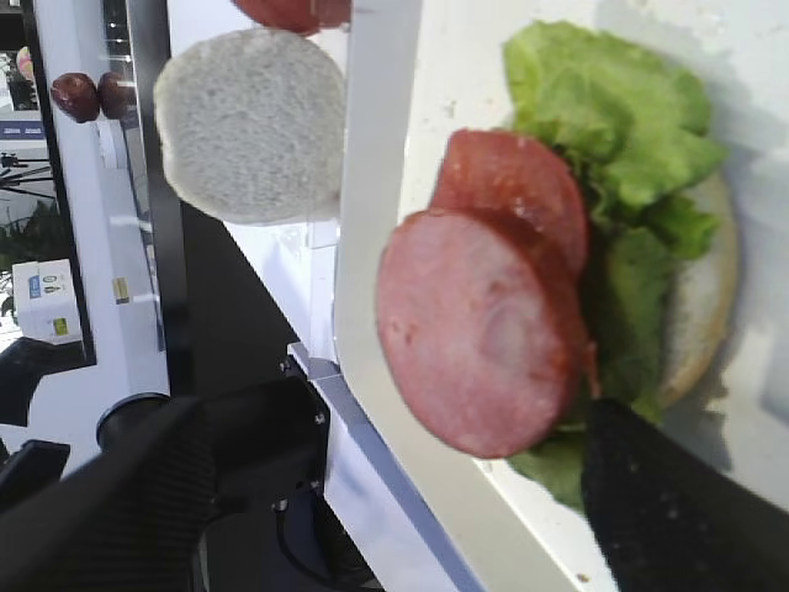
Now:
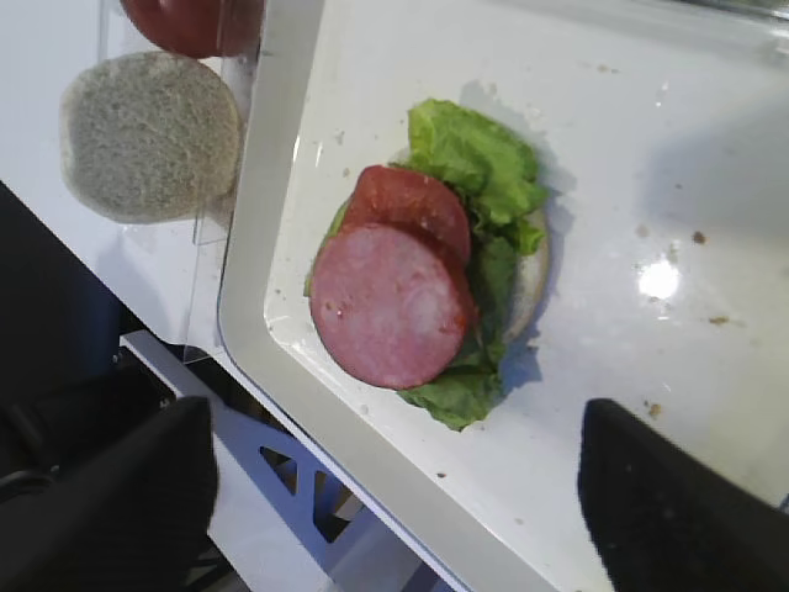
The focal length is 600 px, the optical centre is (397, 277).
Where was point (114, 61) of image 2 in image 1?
[207, 41]
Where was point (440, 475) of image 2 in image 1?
[582, 578]
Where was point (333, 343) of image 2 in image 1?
[401, 378]
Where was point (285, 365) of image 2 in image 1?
hidden
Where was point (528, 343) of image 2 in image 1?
[707, 407]
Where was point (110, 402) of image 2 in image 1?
[268, 411]
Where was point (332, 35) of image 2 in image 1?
out of view
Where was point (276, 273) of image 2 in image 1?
hidden
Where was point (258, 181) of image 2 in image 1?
[365, 172]
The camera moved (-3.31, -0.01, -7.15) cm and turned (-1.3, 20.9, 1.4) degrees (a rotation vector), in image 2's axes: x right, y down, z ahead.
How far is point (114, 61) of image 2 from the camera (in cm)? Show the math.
Same point in image 1: (207, 41)
Lens distortion: small
With the camera's turn undone = (207, 41) rotated by (1.3, -20.9, -1.4) degrees = (-92, -21)
Parallax in x = -92 - 114 = -206 px
Pixels from centre = -92 - 397 = -489 px
Depth = (focal length × move right - pixels from centre × move ahead) / parallax = (600 × (-3.31) - (-489) × (-7.15)) / (-206) = (-1986 - 3496.35) / (-206) = -5482.35 / (-206) = 26.6 cm
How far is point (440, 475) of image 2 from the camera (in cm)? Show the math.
Same point in image 1: (582, 578)
Lens distortion: small
With the camera's turn undone = (582, 578) rotated by (1.3, -20.9, -1.4) degrees = (363, 547)
Parallax in x = 363 - 440 = -77 px
Pixels from centre = 363 - 397 = -34 px
Depth = (focal length × move right - pixels from centre × move ahead) / parallax = (600 × (-3.31) - (-34) × (-7.15)) / (-77) = (-1986 - 243.1) / (-77) = -2229.1 / (-77) = 28.9 cm
